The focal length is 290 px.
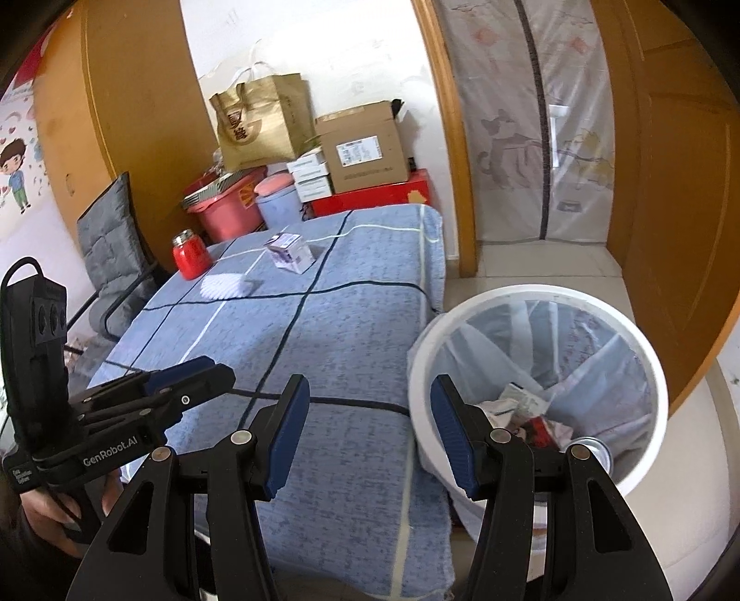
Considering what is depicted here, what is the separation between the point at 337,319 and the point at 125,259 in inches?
27.91

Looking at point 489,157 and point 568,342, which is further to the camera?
point 489,157

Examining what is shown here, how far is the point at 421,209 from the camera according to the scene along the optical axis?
51.7 centimetres

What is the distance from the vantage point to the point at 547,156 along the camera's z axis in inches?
37.15

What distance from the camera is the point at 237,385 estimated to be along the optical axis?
0.272 metres

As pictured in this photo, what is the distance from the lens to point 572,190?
100.1 centimetres

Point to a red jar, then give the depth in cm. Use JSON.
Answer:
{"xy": [188, 254], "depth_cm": 53.1}

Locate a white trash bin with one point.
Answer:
(647,370)

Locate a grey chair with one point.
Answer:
(113, 240)

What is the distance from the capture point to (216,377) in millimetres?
157

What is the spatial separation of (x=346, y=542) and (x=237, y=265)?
514mm

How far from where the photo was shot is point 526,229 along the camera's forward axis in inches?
48.42

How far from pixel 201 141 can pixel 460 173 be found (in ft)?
3.468

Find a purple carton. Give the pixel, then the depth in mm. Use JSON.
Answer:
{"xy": [288, 254], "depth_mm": 397}

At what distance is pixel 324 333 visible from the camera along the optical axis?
304 millimetres

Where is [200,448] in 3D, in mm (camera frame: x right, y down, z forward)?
(-159, 130, 214)

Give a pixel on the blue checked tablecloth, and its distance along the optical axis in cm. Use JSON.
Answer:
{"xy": [342, 352], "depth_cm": 27.3}

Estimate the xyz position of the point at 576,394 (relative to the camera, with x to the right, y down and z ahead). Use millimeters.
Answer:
(252, 101, 267)

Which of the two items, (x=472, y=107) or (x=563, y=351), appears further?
(x=472, y=107)

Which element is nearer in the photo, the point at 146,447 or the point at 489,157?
the point at 146,447

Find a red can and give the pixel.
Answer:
[591, 451]

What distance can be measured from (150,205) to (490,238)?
1500 millimetres

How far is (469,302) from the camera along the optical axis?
285mm
